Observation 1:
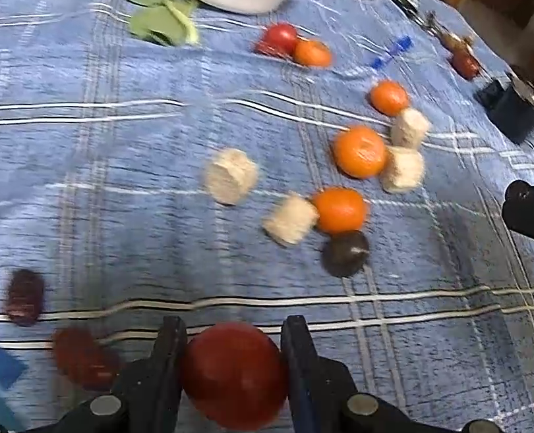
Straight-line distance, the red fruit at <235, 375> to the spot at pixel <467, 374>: 18.0 cm.
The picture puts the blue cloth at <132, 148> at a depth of 21.9 cm.
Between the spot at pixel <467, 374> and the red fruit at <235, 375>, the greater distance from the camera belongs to the spot at pixel <467, 374>.
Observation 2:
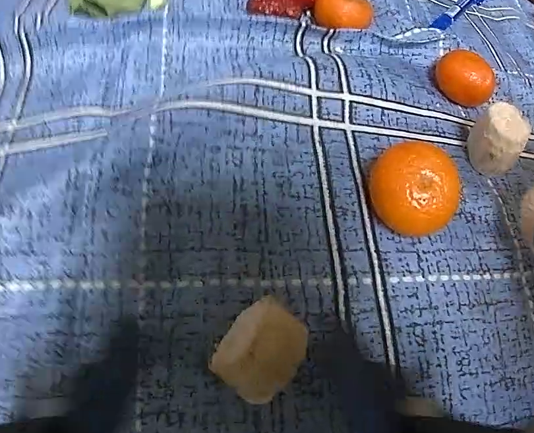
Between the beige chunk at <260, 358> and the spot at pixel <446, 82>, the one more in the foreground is the beige chunk at <260, 358>.
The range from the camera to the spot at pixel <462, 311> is 14.1 cm.
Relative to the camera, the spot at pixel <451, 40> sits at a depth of 23.1 cm.
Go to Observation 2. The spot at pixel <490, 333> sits 13.8 cm from the camera.
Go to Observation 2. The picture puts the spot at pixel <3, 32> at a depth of 17.7 cm.
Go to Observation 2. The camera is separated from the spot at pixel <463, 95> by 18.8 cm.
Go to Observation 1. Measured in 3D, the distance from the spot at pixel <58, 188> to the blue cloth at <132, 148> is 4.9 cm.
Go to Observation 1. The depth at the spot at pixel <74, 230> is 19.0 cm.
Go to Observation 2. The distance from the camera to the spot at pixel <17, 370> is 10.7 cm.
